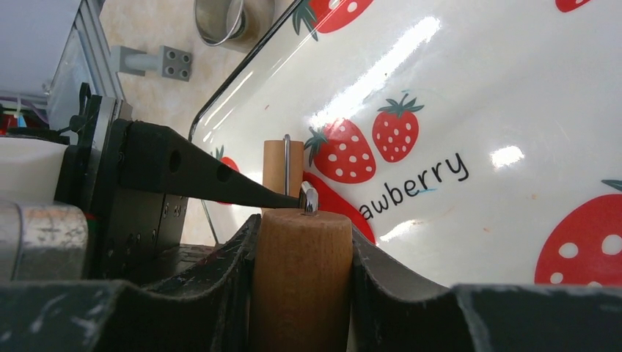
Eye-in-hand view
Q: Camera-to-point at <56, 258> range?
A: About 3.5 inches
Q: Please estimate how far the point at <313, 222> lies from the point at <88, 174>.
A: About 2.9 inches
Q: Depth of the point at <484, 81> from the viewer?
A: About 7.0 inches
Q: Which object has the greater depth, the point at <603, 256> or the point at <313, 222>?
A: The point at <603, 256>
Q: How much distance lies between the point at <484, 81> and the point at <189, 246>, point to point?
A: About 7.5 inches
